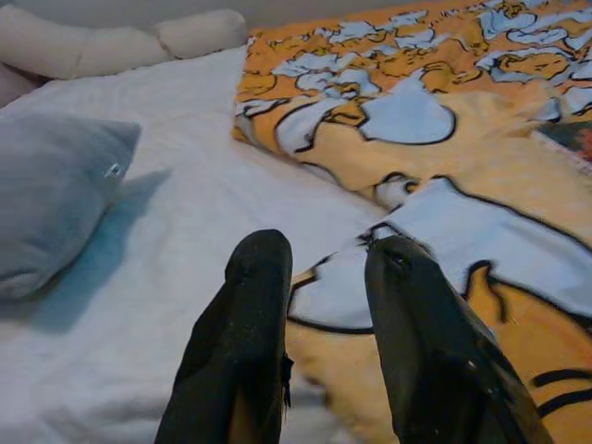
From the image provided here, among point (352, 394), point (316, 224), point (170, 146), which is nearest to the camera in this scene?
point (352, 394)

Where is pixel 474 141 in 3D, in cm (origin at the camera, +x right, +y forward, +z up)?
(18.1, 38.8, 8.5)

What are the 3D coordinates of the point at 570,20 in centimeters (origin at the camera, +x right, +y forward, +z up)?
(55.7, 77.0, 41.8)

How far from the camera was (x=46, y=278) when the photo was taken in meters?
0.315

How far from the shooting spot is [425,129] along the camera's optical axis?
414mm

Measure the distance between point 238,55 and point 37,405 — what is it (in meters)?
0.953

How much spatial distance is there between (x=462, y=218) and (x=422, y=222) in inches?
1.12

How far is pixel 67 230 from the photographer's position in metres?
0.337

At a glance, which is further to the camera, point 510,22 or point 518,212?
point 510,22

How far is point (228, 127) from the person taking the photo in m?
0.633

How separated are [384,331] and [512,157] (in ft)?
1.015

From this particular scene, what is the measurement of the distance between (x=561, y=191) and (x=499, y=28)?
0.717 metres

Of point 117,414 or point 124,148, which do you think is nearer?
point 117,414

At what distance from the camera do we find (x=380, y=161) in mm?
375

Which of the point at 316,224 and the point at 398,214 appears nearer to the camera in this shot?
the point at 398,214

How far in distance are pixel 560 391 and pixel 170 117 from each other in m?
0.720

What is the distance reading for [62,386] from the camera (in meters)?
0.285

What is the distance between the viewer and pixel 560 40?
689mm

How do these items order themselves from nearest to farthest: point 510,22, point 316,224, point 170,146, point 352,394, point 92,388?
point 352,394, point 92,388, point 316,224, point 170,146, point 510,22

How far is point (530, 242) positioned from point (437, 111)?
0.757 feet

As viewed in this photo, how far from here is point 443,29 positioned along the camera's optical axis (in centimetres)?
88.3

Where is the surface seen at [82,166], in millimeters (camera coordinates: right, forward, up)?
(-214, 371, 56)

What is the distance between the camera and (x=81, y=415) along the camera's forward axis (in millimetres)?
267
